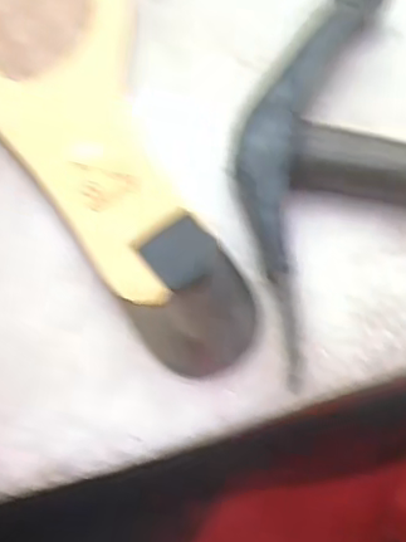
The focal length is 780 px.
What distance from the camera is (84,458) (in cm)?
28.6

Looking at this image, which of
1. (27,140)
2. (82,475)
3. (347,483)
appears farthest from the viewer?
(347,483)

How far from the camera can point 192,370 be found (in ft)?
0.958

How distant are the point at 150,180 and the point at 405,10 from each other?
0.434 feet

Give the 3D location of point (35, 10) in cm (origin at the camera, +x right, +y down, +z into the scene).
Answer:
(-6.8, -10.5, 33.7)

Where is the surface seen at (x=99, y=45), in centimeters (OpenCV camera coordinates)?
(-4.2, -9.1, 33.5)

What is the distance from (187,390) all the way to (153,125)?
10.9cm

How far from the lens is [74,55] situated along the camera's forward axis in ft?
1.091

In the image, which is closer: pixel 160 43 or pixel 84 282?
pixel 84 282

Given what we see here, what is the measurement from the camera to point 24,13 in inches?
13.27

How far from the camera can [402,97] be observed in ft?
1.080

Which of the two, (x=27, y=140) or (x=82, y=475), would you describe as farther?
(x=27, y=140)

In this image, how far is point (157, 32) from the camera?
0.340 metres

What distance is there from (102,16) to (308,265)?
136mm

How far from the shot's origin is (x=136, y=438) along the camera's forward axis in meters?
0.287

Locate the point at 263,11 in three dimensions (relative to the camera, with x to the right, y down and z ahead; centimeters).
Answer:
(2.6, -10.9, 35.0)

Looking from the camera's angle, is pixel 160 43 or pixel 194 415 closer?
pixel 194 415

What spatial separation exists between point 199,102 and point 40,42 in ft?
0.225

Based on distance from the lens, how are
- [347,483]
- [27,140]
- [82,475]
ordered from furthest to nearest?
[347,483]
[27,140]
[82,475]

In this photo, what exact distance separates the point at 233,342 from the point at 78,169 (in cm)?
9.1

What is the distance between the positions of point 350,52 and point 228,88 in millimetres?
52

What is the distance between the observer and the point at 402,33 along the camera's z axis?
1.118ft

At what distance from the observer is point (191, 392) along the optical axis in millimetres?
292
